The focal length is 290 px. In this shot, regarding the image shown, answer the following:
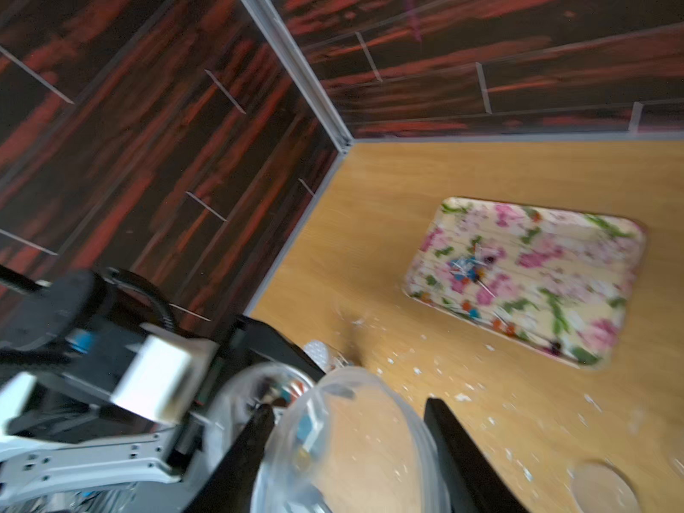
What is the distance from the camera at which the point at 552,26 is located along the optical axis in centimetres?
40.9

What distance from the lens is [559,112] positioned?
50.3 centimetres

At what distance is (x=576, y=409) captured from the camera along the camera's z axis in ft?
1.148

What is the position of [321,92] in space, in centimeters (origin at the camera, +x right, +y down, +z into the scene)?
(-5.6, -42.8, 80.2)

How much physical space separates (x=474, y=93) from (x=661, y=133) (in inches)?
11.40

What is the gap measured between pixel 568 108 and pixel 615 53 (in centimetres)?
9.8

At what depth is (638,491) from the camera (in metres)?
0.296

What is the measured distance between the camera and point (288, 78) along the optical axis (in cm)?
77.1

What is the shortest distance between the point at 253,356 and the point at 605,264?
47.3 centimetres

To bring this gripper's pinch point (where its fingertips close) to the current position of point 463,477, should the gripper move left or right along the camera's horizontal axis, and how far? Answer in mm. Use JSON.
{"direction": "right", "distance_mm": 27}

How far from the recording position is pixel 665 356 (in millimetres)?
329

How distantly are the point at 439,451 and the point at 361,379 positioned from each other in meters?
0.043

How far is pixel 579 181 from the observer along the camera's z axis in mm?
469

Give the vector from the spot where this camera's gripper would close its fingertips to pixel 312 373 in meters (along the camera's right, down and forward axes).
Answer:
(-0.022, 0.026, 0.105)

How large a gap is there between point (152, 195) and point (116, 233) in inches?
3.93

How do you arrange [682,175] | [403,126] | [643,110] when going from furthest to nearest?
[403,126] > [643,110] > [682,175]

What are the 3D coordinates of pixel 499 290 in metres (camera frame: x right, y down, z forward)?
(0.251, 0.050, 0.456)

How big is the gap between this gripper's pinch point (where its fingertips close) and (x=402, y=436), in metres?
0.020

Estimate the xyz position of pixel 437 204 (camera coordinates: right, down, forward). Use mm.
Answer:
(201, -102, 599)

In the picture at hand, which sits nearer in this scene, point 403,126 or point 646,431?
point 646,431

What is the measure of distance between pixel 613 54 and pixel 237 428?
621 millimetres

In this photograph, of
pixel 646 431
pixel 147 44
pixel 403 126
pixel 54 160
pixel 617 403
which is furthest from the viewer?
pixel 403 126

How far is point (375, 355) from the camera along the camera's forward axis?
52.1cm

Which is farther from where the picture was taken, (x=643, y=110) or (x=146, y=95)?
(x=146, y=95)

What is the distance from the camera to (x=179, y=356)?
0.456 feet

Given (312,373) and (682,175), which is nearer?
(312,373)

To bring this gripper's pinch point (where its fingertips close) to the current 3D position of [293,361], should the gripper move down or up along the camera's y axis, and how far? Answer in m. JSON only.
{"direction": "down", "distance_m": 0.020}
